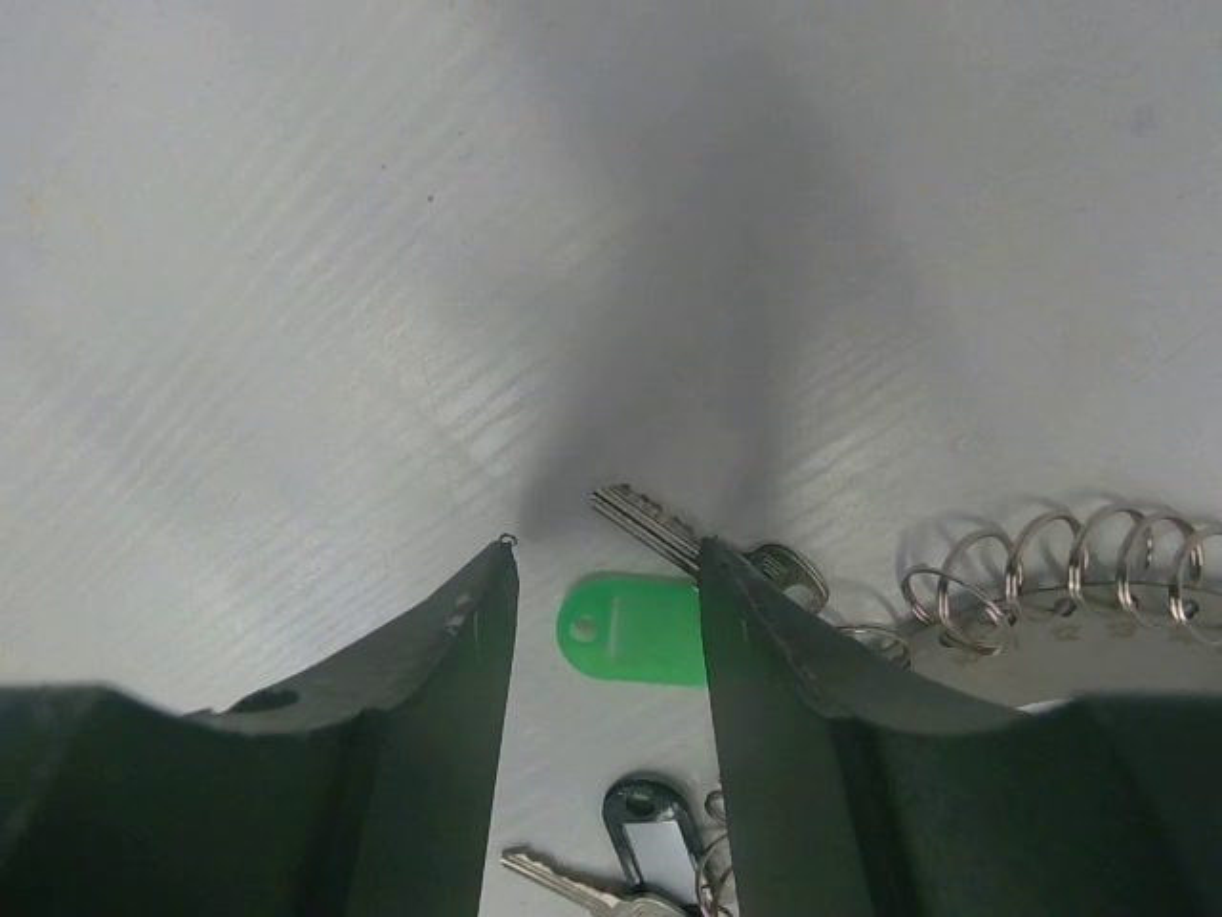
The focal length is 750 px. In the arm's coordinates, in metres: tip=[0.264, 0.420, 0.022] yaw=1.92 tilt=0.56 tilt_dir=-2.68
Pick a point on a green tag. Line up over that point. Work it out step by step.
Green tag: pixel (625, 629)
Where the gripper would land: (608, 545)
Offset right in the image: about 0.004 m
Offset up in the image: about -0.018 m
Image right, in the arm's axes = (cos(yaw), sin(yaw)) = (cos(1.92), sin(1.92)) = (-0.342, 0.940)
Image up, in the arm's axes = (-sin(yaw), cos(yaw)) = (-0.940, -0.342)
Move = offset right * image right + offset up * image up = 0.004 * (-0.342, 0.940) + (-0.018) * (-0.940, -0.342) = (0.016, 0.010) m
New position = tip + move = (0.264, 0.420) + (0.016, 0.010) = (0.280, 0.430) m
Length of the move = sqrt(0.016^2 + 0.010^2) = 0.019 m
Already lined up (within 0.02 m)? 0.019 < 0.02, so yes
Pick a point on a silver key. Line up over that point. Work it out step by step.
Silver key: pixel (520, 868)
Where the gripper would land: (608, 545)
Offset right in the image: about -0.024 m
Offset up in the image: about -0.091 m
Image right, in the arm's axes = (cos(yaw), sin(yaw)) = (cos(1.92), sin(1.92)) = (-0.342, 0.940)
Image up, in the arm's axes = (-sin(yaw), cos(yaw)) = (-0.940, -0.342)
Move = offset right * image right + offset up * image up = -0.024 * (-0.342, 0.940) + (-0.091) * (-0.940, -0.342) = (0.094, 0.009) m
New position = tip + move = (0.264, 0.420) + (0.094, 0.009) = (0.358, 0.429) m
Length of the move = sqrt(0.094^2 + 0.009^2) = 0.094 m
Already lined up (within 0.02 m)? 0.094 >= 0.02, so no
